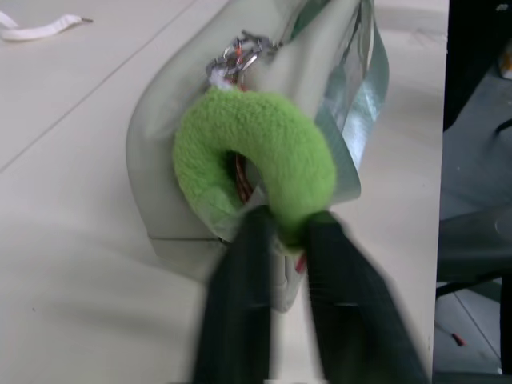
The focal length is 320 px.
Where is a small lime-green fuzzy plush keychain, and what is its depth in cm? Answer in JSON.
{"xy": [260, 126], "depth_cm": 8.5}
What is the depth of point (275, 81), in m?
0.10
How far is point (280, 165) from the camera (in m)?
0.08
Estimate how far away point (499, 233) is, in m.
0.42
